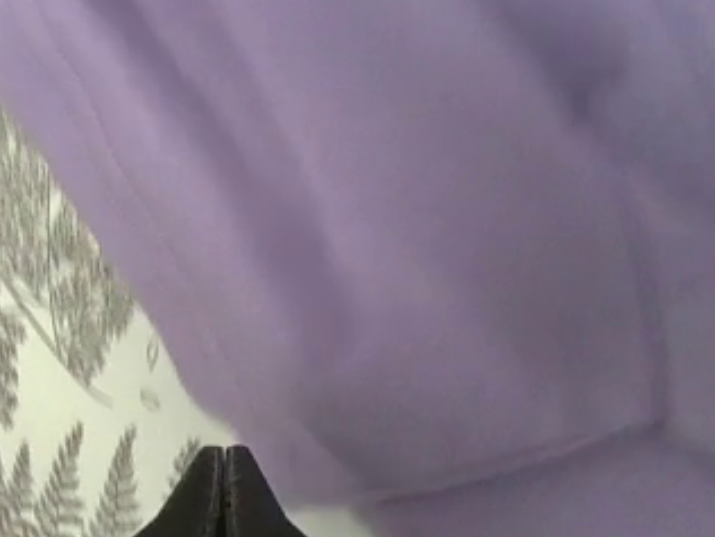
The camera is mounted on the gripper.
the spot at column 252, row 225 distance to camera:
19.6 centimetres
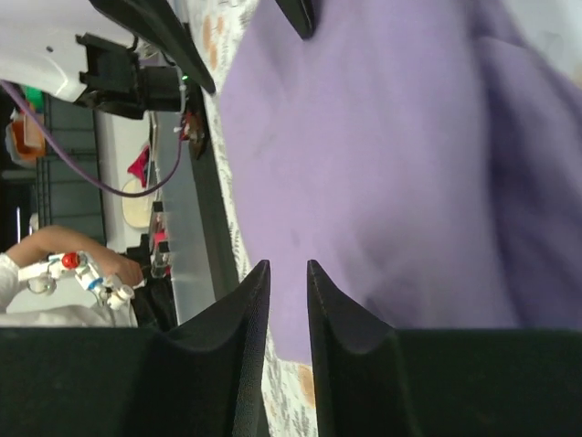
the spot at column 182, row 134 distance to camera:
56.4 centimetres
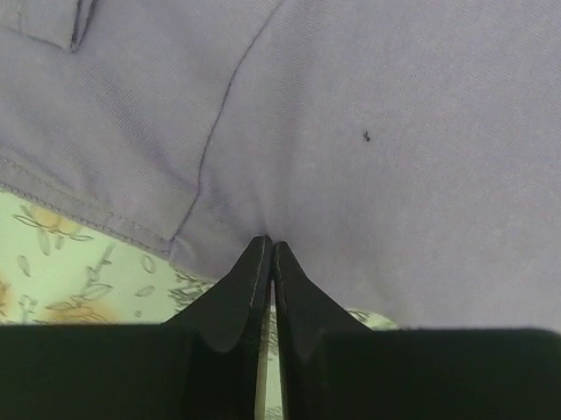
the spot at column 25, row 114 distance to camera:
13.1 centimetres
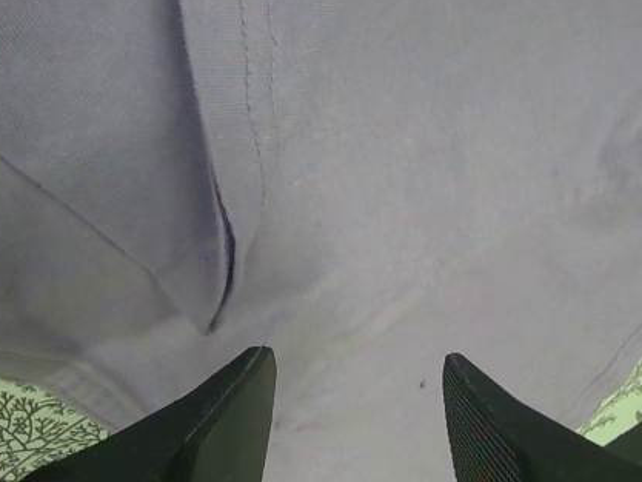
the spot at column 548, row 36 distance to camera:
17.7 centimetres
